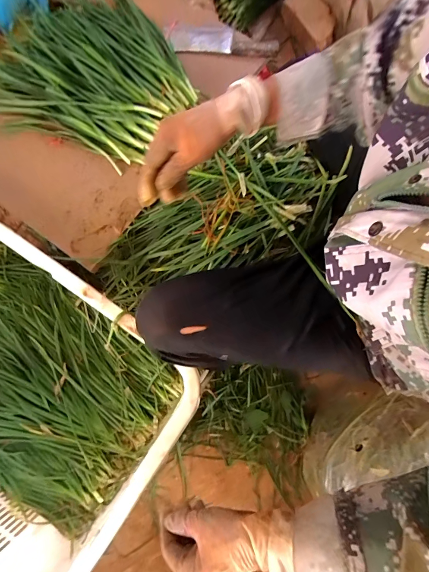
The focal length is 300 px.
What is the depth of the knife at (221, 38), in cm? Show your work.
Edges: (165, 36), (278, 43)
Real size across the view ≈ 24.3 cm
Size in pixels = sqrt((278 - 165)^2 + (43 - 36)^2) = 113 px
Distance from the camera = focal length * real size / size in pixels = 300 * 24.3 / 113 = 64.5 cm
